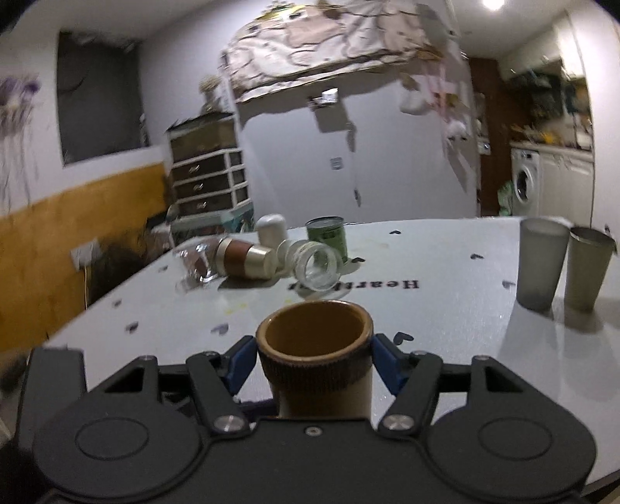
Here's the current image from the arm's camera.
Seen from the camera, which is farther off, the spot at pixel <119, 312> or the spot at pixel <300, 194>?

the spot at pixel <300, 194>

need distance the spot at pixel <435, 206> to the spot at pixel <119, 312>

1.29 m

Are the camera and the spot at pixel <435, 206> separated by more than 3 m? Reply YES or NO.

NO

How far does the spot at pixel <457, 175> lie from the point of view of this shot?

1.16 m

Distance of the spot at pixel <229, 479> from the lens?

0.04 m

